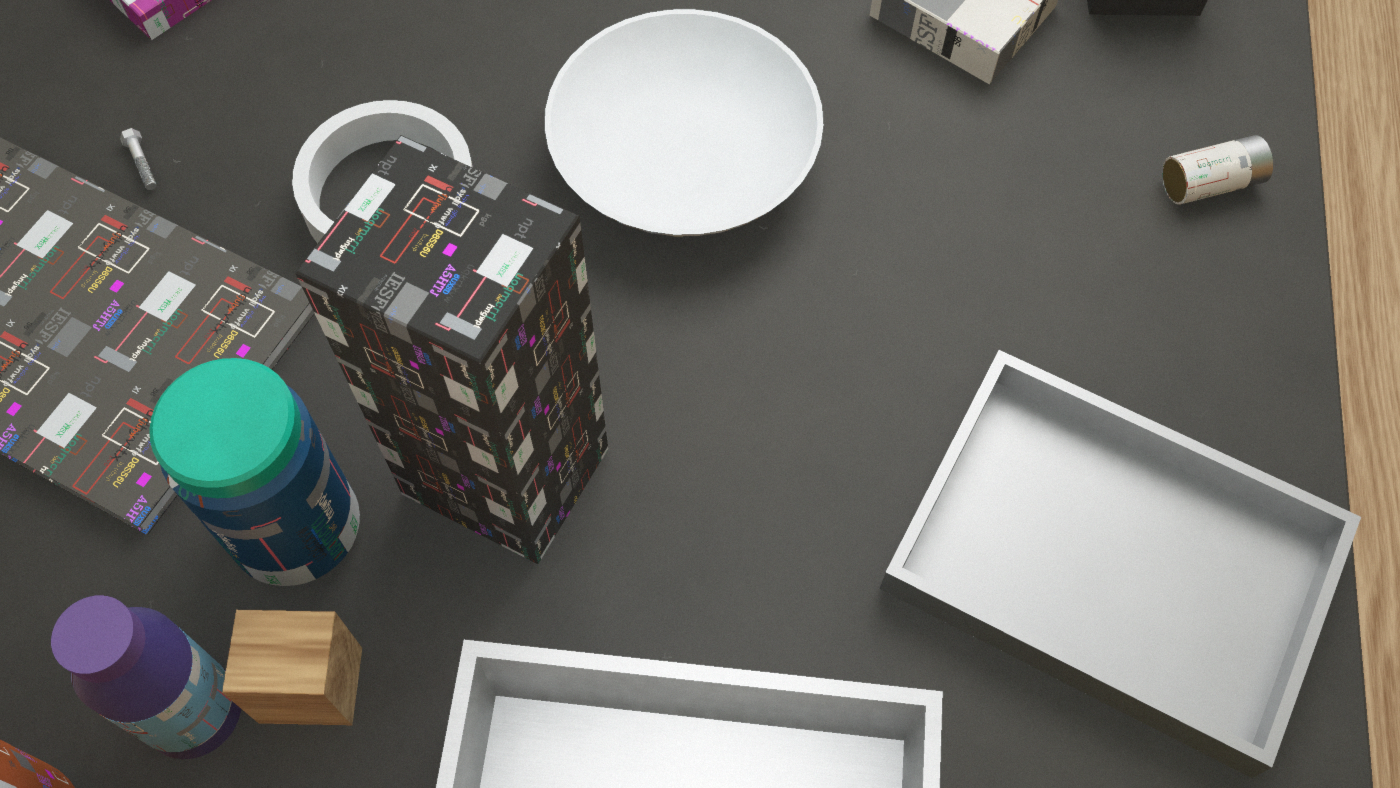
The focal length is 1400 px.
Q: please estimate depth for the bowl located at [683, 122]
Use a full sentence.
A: The picture puts the bowl located at [683, 122] at a depth of 30.2 inches.
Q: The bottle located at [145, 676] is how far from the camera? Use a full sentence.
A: In camera coordinates, the bottle located at [145, 676] has a depth of 21.1 inches.
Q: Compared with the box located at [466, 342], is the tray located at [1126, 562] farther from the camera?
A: yes
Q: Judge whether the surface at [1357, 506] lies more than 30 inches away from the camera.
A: yes
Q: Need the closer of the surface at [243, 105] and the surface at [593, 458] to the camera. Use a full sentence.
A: Measured from the camera, the closer of the surface at [243, 105] and the surface at [593, 458] is the surface at [593, 458].
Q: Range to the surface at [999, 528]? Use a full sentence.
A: Looking through the camera, the surface at [999, 528] is about 26.1 inches away.
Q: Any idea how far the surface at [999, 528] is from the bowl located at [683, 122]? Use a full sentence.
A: The 3D distance between the surface at [999, 528] and the bowl located at [683, 122] comes to 11.1 inches.
